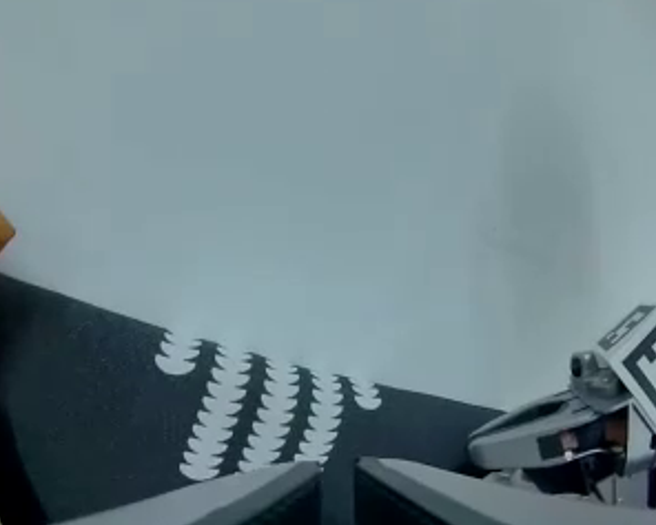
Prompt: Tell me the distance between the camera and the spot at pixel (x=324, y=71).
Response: roughly 15.7 inches

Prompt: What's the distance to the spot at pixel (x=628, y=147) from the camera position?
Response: roughly 22.8 inches

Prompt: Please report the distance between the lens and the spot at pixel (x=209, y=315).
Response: roughly 16.4 inches

